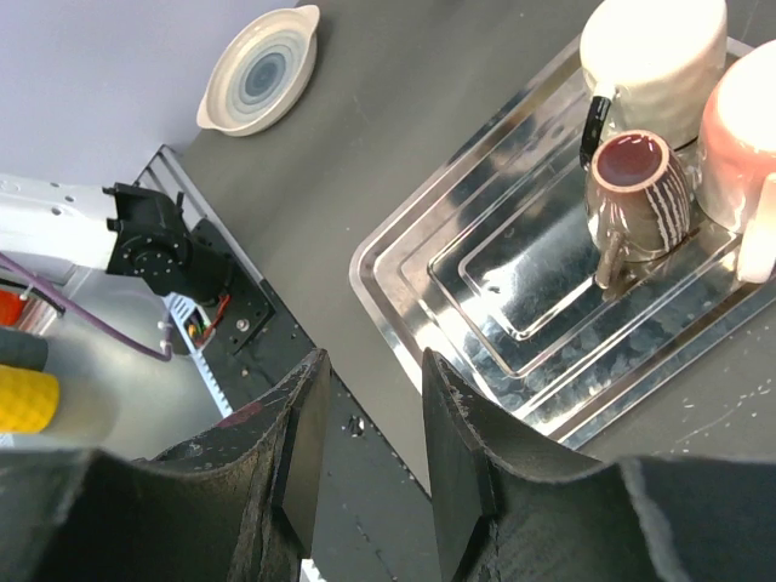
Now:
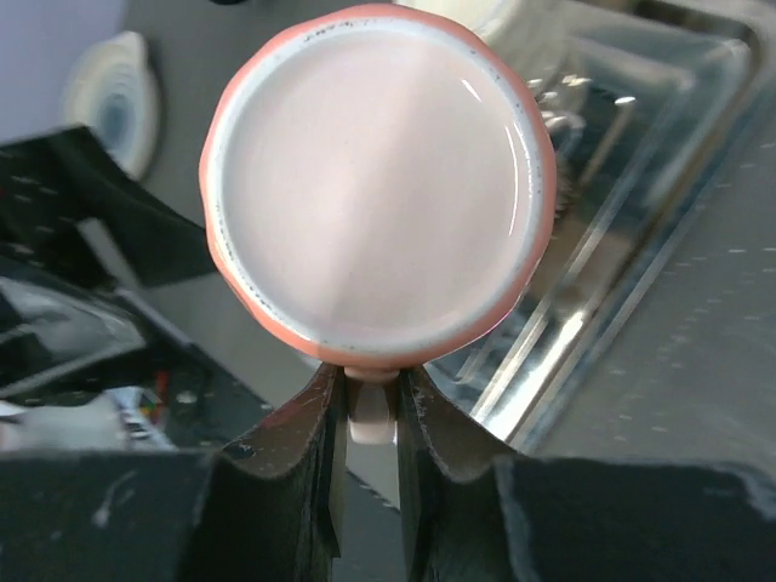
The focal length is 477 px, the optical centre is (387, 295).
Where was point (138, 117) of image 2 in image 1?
[290, 74]
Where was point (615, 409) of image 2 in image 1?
[665, 437]
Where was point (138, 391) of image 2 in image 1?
[194, 307]
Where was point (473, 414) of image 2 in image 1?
[521, 407]
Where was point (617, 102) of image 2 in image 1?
hidden
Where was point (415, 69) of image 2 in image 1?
out of view
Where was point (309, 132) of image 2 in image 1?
out of view
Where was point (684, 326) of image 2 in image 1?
[757, 378]
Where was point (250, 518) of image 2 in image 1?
on the gripper
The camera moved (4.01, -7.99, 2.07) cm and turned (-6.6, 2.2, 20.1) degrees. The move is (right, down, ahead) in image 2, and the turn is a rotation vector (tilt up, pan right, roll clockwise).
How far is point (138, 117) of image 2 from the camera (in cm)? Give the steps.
In image 1: (290, 74)
Lens distortion: small
Corrected for the turn = (290, 74) rotated by (6.6, -2.2, -20.1) degrees = (180, 56)
Parallax in y = 56 - 117 = -61 px
Pixels from centre = 56 - 295 = -239 px
Depth = (focal length * move down - pixels from centre * move ahead) / parallax = (477 * (-7.99) - (-239) * 2.07) / (-61) = (-3811.23 - (-494.73)) / (-61) = -3316.5 / (-61) = 54.4 cm
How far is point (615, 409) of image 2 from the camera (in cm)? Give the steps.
In image 1: (665, 437)
Lens distortion: small
Corrected for the turn = (665, 437) rotated by (6.6, -2.2, -20.1) degrees = (658, 282)
Parallax in y = 282 - 409 = -127 px
Pixels from centre = 282 - 295 = -13 px
Depth = (focal length * move down - pixels from centre * move ahead) / parallax = (477 * (-7.99) - (-13) * 2.07) / (-127) = (-3811.23 - (-26.91)) / (-127) = -3784.32 / (-127) = 29.8 cm
